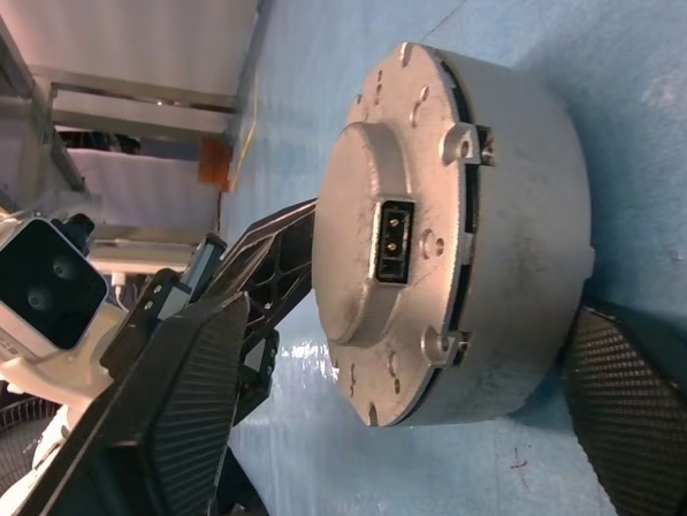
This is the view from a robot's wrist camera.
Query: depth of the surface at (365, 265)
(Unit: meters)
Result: 0.094
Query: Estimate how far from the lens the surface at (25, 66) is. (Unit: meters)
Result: 0.810
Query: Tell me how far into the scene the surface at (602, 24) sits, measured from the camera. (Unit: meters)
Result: 0.102
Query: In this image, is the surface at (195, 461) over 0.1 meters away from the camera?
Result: no
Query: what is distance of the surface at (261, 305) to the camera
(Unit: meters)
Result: 0.141
